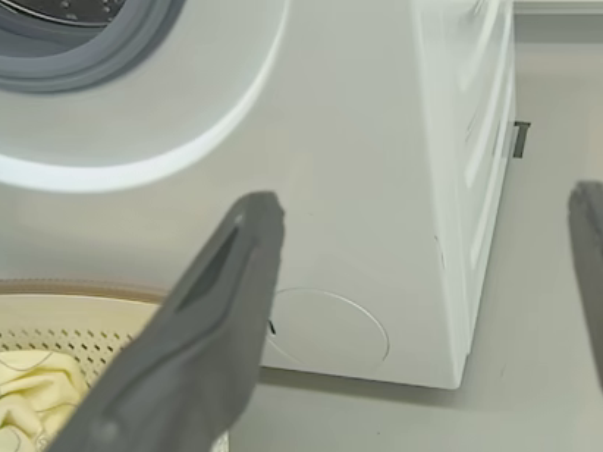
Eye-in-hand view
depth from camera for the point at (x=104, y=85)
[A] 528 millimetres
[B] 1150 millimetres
[A]

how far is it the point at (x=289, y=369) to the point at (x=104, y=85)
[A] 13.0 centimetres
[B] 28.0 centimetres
[B]

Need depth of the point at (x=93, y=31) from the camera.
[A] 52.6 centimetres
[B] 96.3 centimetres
[A]

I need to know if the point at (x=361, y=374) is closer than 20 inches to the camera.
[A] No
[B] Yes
[A]

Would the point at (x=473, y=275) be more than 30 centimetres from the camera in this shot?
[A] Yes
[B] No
[A]

